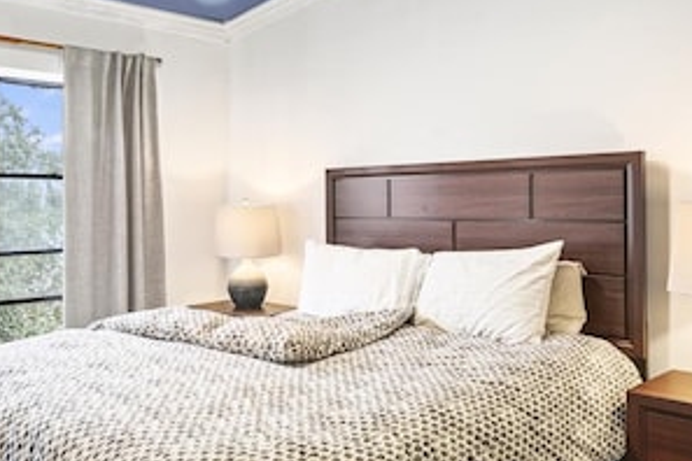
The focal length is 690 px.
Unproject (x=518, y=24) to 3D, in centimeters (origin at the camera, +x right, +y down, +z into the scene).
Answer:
(77, -96, 333)

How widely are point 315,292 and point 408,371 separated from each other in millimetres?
1256

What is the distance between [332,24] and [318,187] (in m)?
0.97

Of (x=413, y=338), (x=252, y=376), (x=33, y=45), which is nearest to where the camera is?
(x=252, y=376)

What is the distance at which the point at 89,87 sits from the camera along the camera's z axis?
12.8 ft

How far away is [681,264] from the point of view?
98.7 inches

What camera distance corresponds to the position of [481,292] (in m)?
2.95

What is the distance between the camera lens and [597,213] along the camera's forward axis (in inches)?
120

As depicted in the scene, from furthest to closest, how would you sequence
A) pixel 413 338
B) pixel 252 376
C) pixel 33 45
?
pixel 33 45 > pixel 413 338 > pixel 252 376

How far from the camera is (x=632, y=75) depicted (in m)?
3.02

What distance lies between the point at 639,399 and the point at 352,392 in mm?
1049

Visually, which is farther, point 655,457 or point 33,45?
point 33,45

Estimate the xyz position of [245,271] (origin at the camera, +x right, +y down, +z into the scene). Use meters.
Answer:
(-0.59, 0.23, 3.95)

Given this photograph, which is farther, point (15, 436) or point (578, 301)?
point (578, 301)

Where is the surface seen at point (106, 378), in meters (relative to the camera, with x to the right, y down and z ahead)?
(-0.75, 0.46, 2.06)

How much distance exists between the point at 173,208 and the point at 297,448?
315 centimetres

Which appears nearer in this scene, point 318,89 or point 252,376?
point 252,376

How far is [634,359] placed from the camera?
9.67 ft

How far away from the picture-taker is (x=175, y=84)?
4486mm

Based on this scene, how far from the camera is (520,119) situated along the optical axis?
3.33 metres

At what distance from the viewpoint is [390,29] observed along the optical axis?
381 cm

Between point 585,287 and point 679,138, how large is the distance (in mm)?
682

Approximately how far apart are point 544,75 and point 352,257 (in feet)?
3.96
